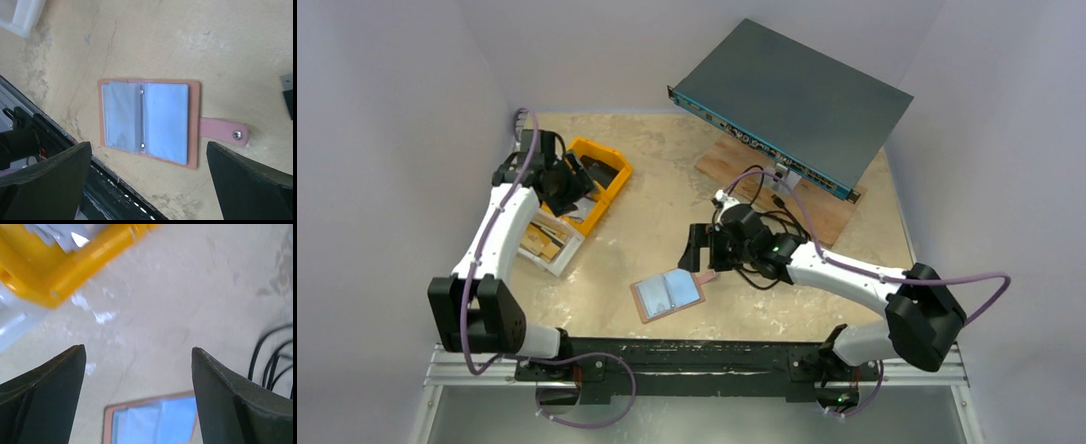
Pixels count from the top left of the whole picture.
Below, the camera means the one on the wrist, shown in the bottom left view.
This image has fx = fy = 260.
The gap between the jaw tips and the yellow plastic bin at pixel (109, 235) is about 13.4 cm.
